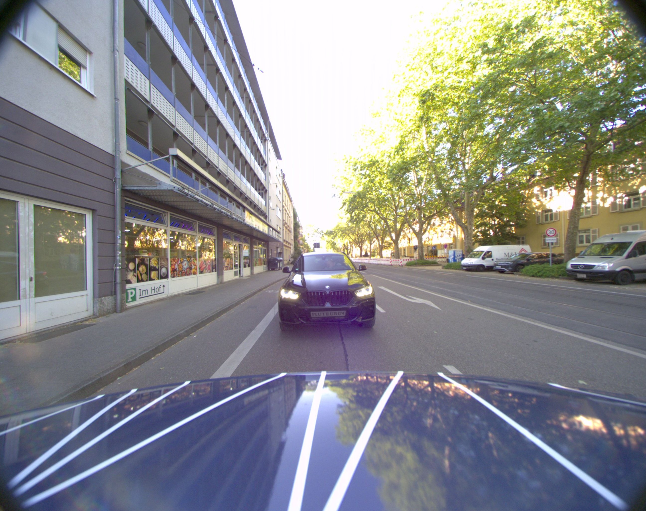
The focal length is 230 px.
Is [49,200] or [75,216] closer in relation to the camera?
[49,200]

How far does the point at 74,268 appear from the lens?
15.9ft

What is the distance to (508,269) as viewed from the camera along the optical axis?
17.3 metres

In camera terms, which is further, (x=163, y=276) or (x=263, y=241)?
(x=263, y=241)

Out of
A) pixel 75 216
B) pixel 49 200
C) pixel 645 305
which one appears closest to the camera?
pixel 49 200

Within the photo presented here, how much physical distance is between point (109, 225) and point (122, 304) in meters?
2.04

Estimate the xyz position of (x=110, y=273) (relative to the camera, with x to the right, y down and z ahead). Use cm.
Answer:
(-517, 38, 548)

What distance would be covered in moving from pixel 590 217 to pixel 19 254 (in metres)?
37.7

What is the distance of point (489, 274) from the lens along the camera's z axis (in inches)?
738

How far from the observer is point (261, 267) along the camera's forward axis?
21.7 m

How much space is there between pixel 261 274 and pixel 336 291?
55.0ft

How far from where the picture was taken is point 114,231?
18.1ft

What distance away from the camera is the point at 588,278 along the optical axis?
1148cm

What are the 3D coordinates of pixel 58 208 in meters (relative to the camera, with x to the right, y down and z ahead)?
(-5.18, -0.96, 4.41)

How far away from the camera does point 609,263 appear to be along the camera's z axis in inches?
428

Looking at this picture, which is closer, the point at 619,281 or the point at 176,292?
the point at 176,292

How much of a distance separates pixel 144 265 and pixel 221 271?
17.3ft

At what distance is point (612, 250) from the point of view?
12.4 metres

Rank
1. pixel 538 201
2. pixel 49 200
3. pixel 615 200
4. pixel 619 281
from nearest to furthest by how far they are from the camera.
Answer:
pixel 49 200, pixel 619 281, pixel 615 200, pixel 538 201

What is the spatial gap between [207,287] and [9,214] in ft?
23.8

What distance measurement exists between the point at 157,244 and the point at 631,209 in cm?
4510

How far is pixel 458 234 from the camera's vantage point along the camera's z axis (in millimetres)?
43219

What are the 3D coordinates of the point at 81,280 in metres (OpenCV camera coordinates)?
(-5.31, 0.49, 4.97)
